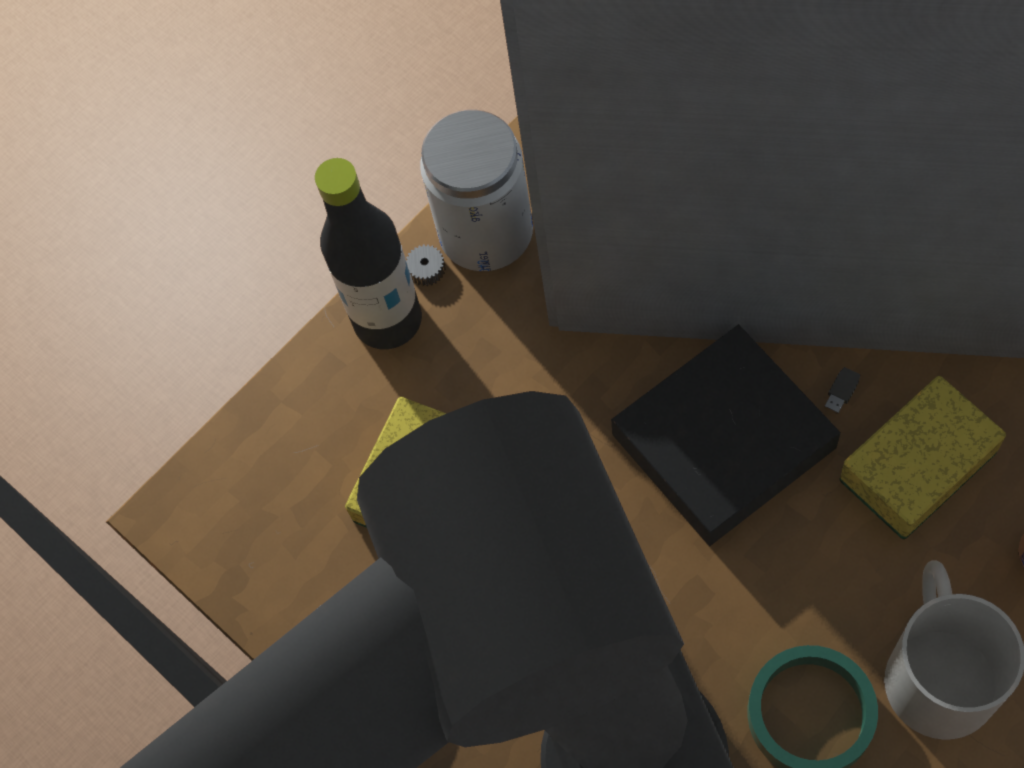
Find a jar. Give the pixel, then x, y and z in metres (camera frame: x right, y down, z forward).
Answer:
(477, 189), at (-0.027, -0.151, 1.225)

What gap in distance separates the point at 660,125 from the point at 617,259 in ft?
0.622

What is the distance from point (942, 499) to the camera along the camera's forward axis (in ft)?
3.954

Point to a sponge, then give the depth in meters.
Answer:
(921, 457), 1.203 meters

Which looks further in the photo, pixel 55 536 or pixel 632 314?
pixel 632 314

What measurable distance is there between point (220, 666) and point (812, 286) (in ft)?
3.136

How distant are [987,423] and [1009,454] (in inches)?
1.87

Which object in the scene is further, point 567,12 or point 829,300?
point 829,300

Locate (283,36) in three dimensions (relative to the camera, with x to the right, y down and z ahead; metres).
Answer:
(-0.320, -0.487, 2.206)

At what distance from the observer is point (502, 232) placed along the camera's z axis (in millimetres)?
1289

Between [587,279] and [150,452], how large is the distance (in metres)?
0.914

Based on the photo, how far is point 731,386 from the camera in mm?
1245

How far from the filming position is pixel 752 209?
1.102m

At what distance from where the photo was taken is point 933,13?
883 millimetres

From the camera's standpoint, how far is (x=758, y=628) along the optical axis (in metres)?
1.202

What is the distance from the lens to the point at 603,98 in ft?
3.267

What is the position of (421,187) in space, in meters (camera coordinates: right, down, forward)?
(-0.120, -0.261, 2.087)

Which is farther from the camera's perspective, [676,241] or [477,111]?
[477,111]

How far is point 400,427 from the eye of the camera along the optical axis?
4.121 feet
